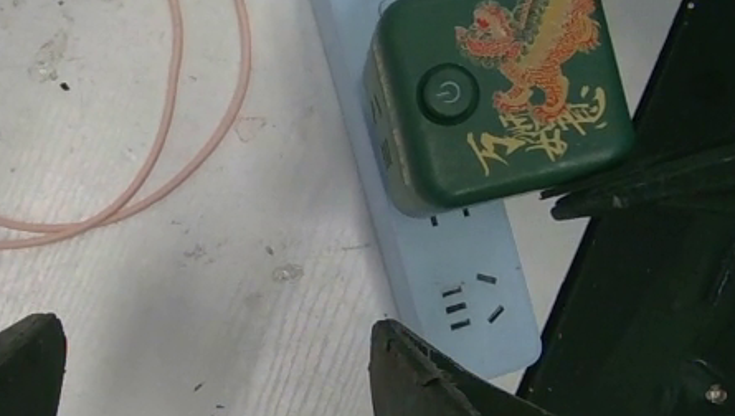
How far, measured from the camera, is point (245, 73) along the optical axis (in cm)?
27.8

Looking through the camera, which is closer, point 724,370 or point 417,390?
point 417,390

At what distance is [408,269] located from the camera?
26.5cm

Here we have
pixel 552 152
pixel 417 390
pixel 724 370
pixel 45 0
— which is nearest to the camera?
pixel 417 390

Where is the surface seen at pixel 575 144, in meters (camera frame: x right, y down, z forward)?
(0.050, -0.015, 0.188)

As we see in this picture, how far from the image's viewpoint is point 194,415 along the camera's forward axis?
0.266 metres

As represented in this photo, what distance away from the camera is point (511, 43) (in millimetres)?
187

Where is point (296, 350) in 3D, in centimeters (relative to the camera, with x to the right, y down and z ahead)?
(-2.8, 5.6, 27.9)

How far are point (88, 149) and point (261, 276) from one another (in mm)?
83

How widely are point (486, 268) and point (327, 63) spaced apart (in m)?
0.100

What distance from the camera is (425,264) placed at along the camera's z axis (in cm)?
26.7

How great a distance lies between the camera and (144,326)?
262 mm

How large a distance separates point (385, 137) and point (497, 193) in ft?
0.137

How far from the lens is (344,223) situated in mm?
288

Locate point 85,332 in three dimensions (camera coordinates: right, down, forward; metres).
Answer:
(-0.106, 0.047, 0.255)

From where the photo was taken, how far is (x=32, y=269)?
0.251 m

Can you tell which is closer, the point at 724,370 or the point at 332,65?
the point at 332,65

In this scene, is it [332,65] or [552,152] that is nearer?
[552,152]

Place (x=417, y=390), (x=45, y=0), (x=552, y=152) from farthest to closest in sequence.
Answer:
(x=45, y=0) → (x=552, y=152) → (x=417, y=390)

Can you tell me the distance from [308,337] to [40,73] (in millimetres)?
145

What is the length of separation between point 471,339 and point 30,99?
0.187 m

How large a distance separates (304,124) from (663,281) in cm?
16.7

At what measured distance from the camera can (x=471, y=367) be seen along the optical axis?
0.271 metres
